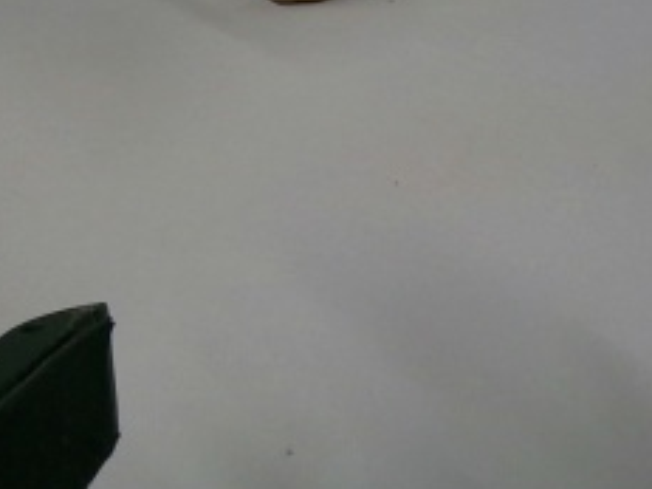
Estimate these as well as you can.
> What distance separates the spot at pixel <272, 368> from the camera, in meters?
Roughly 0.162 meters
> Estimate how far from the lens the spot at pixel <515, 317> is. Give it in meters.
Roughly 0.163 meters
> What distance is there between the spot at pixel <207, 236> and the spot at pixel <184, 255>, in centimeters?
Roughly 1.0 centimeters
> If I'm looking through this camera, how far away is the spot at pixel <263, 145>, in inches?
Roughly 9.0 inches
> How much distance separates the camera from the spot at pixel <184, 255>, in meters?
Roughly 0.195 meters
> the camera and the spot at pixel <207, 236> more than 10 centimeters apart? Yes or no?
Yes
